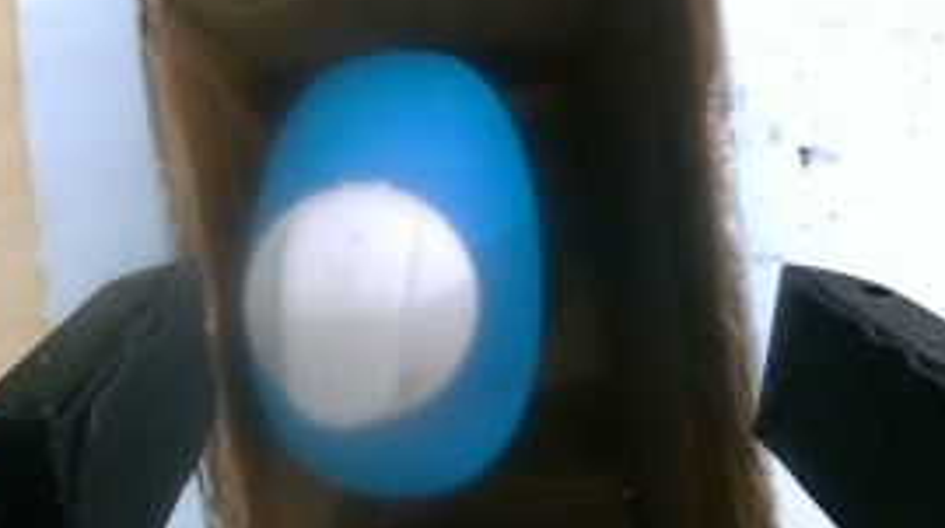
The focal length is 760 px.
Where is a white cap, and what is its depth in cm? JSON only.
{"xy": [365, 288], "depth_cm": 9.7}
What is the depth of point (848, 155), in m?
0.281
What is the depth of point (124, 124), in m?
0.308
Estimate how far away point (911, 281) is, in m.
0.278
